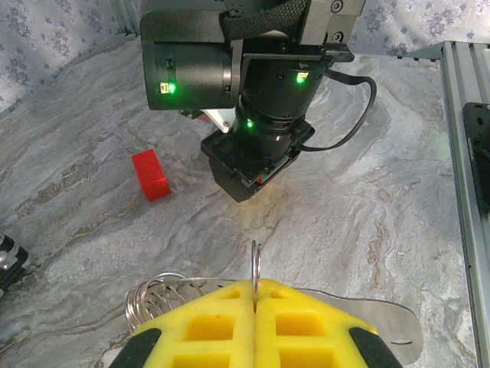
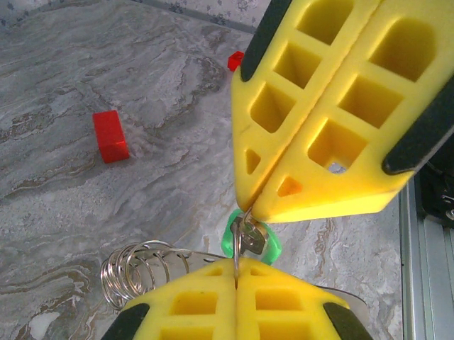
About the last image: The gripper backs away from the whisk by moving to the right.
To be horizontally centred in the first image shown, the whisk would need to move left.
